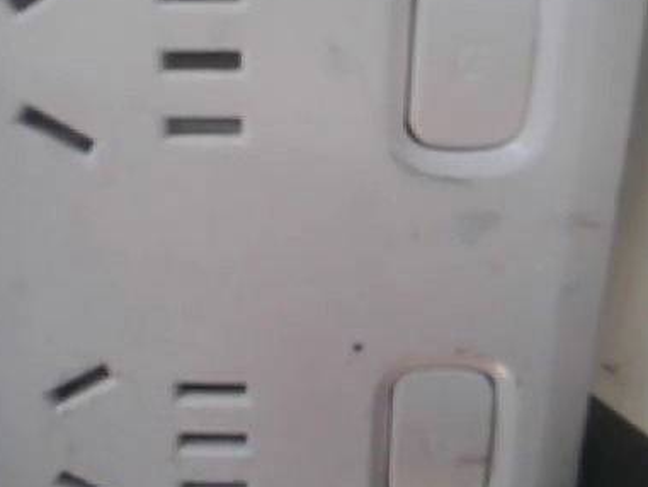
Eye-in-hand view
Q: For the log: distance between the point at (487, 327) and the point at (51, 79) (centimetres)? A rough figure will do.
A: 4 cm
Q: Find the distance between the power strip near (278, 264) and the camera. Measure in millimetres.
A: 72 mm
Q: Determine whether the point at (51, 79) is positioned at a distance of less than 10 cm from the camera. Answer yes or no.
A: yes
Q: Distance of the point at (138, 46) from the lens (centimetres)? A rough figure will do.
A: 6 cm
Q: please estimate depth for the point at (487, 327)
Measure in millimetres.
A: 76 mm
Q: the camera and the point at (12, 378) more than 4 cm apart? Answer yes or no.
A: yes
